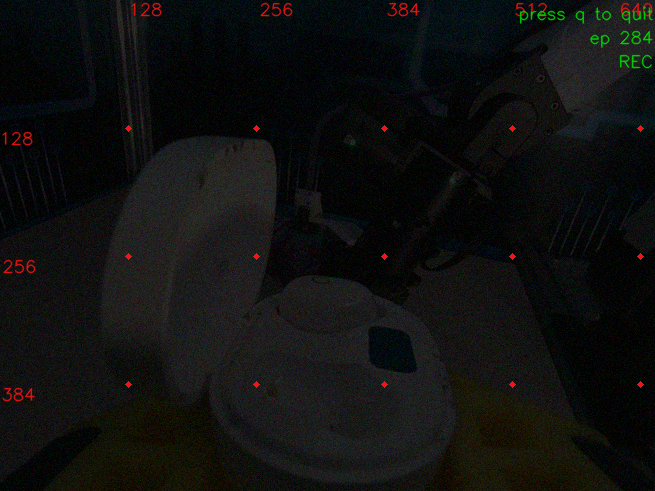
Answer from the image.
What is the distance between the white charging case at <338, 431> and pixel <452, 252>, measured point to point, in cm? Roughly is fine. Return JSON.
{"value_cm": 64}
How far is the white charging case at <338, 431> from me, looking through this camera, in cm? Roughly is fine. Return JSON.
{"value_cm": 6}
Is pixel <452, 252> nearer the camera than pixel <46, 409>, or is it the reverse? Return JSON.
{"value": "pixel <46, 409>"}
